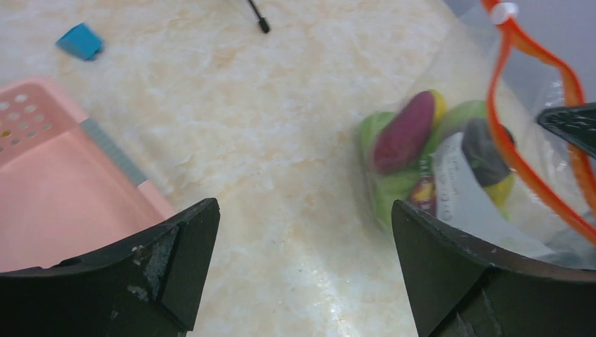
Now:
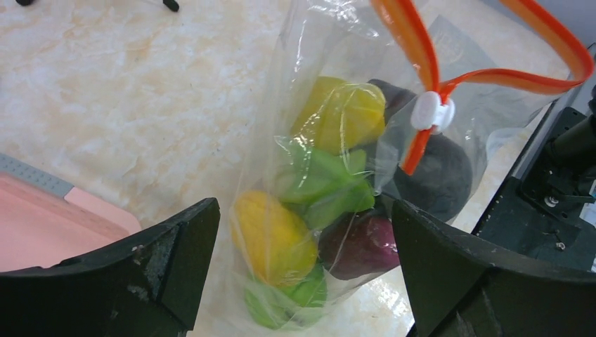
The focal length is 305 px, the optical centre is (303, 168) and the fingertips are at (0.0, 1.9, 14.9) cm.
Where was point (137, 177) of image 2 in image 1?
[186, 172]
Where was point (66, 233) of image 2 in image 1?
[124, 206]
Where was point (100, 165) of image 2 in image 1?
[161, 150]
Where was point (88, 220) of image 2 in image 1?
[139, 199]
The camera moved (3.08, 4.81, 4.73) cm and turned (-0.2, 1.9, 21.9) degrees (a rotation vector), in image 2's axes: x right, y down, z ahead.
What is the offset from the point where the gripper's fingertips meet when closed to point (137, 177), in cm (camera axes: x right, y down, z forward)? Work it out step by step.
Match in image 1: (186, 172)
Lens distortion: small
Corrected for the turn = (186, 172) rotated by (0.2, -1.9, -21.9) degrees = (184, 217)
Parallax in x = 184 − 137 = 47 px
Pixels from centre = 184 − 303 = -119 px
Depth = (focal length × move right − pixels from centre × move ahead) / parallax = (305 × 3.08 − (-119) × 4.73) / 47 = (939.4 − (-562.87)) / 47 = 1502.27 / 47 = 32.0 cm
Right of the camera ≈ -17.6 cm
Down from the camera ≈ 1.0 cm
Offset = (right, down, depth) − fingertips = (-17.6, 1.0, 32.0) − (0.0, 1.9, 14.9) = (-17.6, -0.9, 17.1) cm
Would the fingertips close on that exact spot? no
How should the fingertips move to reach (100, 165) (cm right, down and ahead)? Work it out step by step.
Match in image 1: (161, 150)
Lens distortion: small
Corrected for the turn = (161, 150) rotated by (0.2, -1.9, -21.9) degrees = (152, 206)
Parallax in x = 152 − 100 = 52 px
Pixels from centre = 152 − 303 = -151 px
Depth = (focal length × move right − pixels from centre × move ahead) / parallax = (305 × 3.08 − (-151) × 4.73) / 52 = (939.4 − (-714.23)) / 52 = 1653.63 / 52 = 31.8 cm
Right of the camera ≈ -21.4 cm
Down from the camera ≈ -0.3 cm
Offset = (right, down, depth) − fingertips = (-21.4, -0.3, 31.8) − (0.0, 1.9, 14.9) = (-21.4, -2.2, 16.9) cm
Would the fingertips close on that exact spot? no
